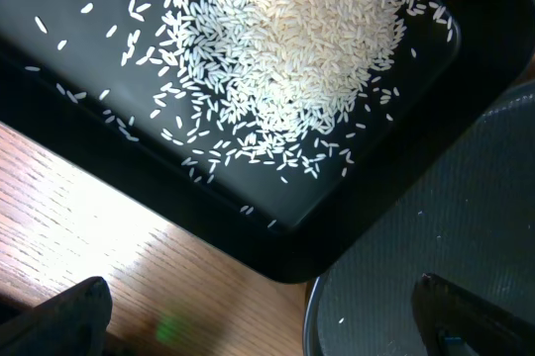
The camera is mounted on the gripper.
- sideways alignment to the rice near (280, 59) (cm): 1.0 to the right
- fingers to the rice near (280, 59) forward along the gripper's pointing direction (cm): 11.4
